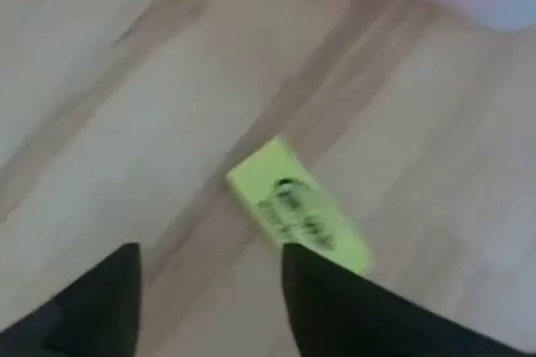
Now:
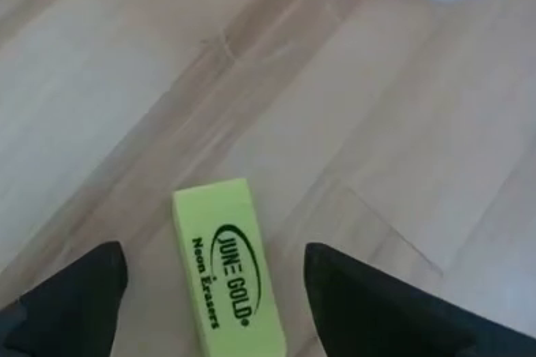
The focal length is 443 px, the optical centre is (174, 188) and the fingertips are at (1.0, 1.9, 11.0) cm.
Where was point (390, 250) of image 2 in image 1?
[458, 256]
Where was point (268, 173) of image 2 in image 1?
[344, 190]
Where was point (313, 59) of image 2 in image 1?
[381, 86]
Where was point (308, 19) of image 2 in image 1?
[377, 51]
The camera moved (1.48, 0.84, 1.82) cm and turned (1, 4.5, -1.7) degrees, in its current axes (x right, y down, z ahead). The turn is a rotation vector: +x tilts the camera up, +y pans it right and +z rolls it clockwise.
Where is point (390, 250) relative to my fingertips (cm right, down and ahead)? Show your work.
Same point in image 1: (458, 256)
Lens distortion: small, but the point shifts too little to triangulate reliably
Depth by eye ≈ 11.6 cm
Right of the camera = (x - centre x) × depth / focal length = (390 - 174) × 11.6 / 443 = 5.7 cm
Down from the camera = (y - centre y) × depth / focal length = (250 - 188) × 11.6 / 443 = 1.6 cm
From the fingertips = (right, down, depth) - fingertips = (5.7, 1.6, 11.6) - (1.0, 1.9, 11.0) = (4.7, -0.3, 0.6) cm
Is that point where the fingertips would close? maybe
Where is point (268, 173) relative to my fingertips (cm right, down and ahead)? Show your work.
Same point in image 1: (344, 190)
Lens distortion: small
Without the rotation = (344, 190) rotated by (-1, -4.5, 1.7) degrees = (305, 202)
Shift in x = 305 - 268 = 37 px
Pixels from centre = 305 - 174 = 131 px
Depth = (focal length × move right - pixels from centre × move ahead) / shift = (443 × 1.48 - 131 × 1.82) / 37 = (655.64 - 238.42) / 37 = 417.22 / 37 = 11.3 cm
Right of the camera = (x - centre x) × depth / focal length = (268 - 174) × 11.3 / 443 = 2.4 cm
Down from the camera = (y - centre y) × depth / focal length = (173 - 188) × 11.3 / 443 = -0.4 cm
From the fingertips = (right, down, depth) - fingertips = (2.4, -0.4, 11.3) - (1.0, 1.9, 11.0) = (1.4, -2.3, 0.3) cm
Is that point where the fingertips would close? no
